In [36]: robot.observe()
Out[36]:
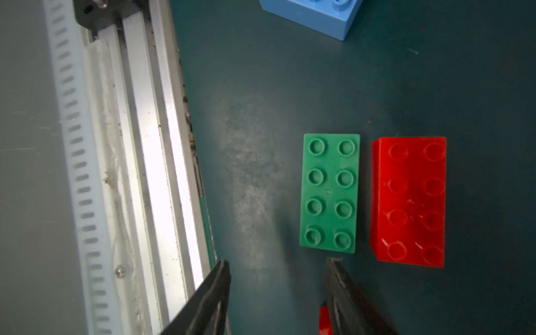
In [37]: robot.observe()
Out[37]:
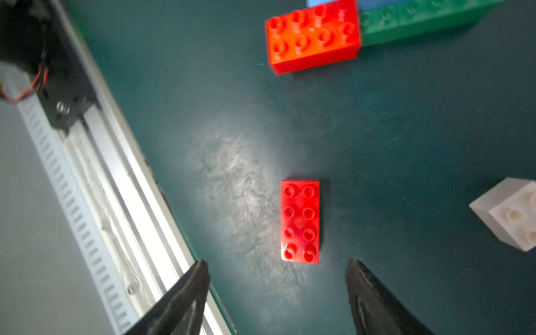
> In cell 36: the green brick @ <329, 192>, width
about 1.2 in
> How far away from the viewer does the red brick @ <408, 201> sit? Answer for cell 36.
about 3.8 in
